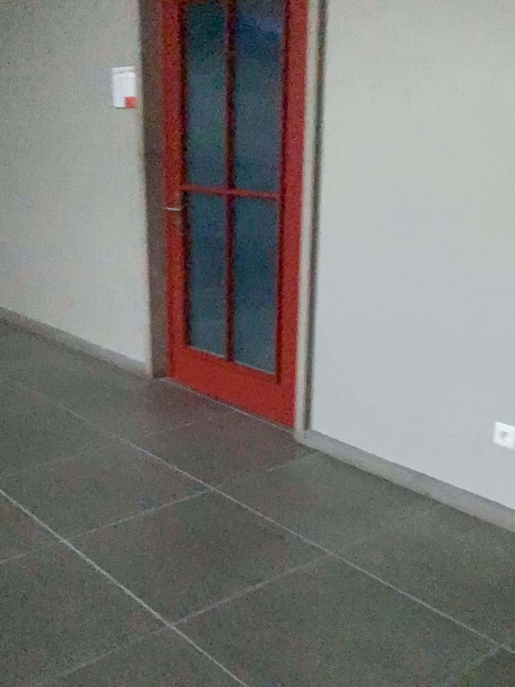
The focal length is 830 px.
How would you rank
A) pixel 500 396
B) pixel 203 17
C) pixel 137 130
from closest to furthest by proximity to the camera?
1. pixel 500 396
2. pixel 203 17
3. pixel 137 130

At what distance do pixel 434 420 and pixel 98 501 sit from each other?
1.37 metres

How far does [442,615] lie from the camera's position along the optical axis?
2.51 metres

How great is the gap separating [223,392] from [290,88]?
1584mm

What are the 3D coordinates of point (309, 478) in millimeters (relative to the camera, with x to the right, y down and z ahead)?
(219, 568, 3470)

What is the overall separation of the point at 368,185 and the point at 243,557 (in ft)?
5.09

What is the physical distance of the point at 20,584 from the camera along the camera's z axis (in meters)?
2.63

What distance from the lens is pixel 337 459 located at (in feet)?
12.0

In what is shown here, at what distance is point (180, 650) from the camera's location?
7.57 feet

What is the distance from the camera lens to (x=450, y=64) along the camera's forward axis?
3001 mm

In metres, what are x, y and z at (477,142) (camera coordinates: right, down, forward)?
(0.77, -0.70, 2.97)

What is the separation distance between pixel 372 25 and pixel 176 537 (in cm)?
206

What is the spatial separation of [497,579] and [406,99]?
1.76 metres

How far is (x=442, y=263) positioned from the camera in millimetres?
3165

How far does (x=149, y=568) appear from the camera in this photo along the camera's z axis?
2.74 m

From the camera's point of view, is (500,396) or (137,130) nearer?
(500,396)

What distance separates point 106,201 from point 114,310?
639 millimetres

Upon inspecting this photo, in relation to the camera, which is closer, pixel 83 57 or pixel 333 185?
pixel 333 185

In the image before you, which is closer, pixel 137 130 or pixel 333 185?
pixel 333 185

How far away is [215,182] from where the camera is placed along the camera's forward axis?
4226 millimetres

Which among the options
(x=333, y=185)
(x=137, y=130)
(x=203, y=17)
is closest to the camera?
(x=333, y=185)

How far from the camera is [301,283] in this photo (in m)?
3.76

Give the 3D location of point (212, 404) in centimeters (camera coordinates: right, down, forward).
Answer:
(-24, 32, 438)
